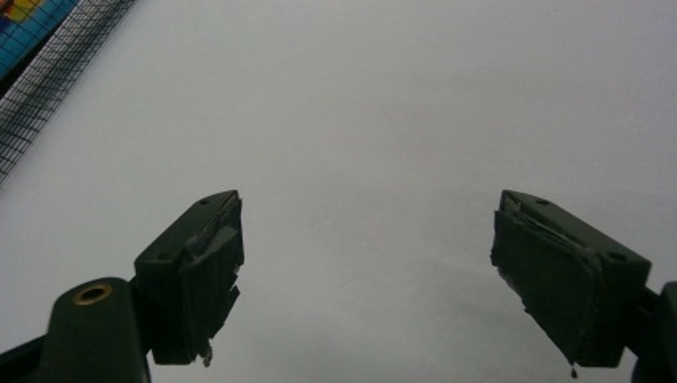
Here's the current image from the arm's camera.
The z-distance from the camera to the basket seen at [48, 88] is 38.5 centimetres.
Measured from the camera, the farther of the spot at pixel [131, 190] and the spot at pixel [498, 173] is the spot at pixel [131, 190].
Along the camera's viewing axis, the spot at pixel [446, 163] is 16.7 centimetres out.
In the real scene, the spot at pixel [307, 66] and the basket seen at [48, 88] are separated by 33.7 centimetres, point to point.
